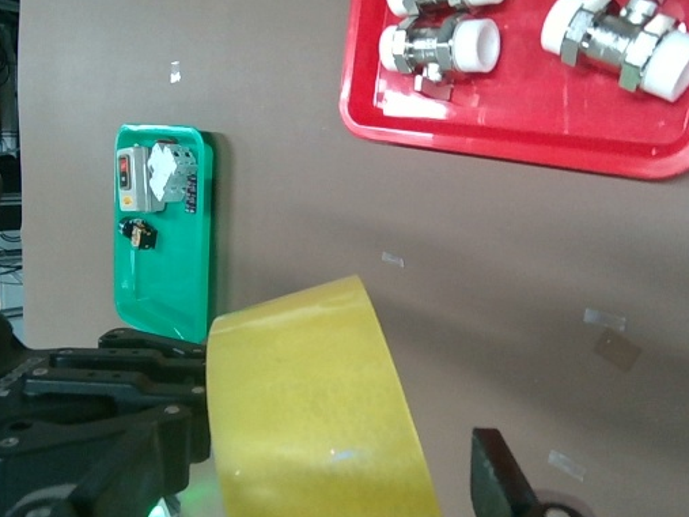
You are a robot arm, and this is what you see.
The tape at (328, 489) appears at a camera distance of 6in.
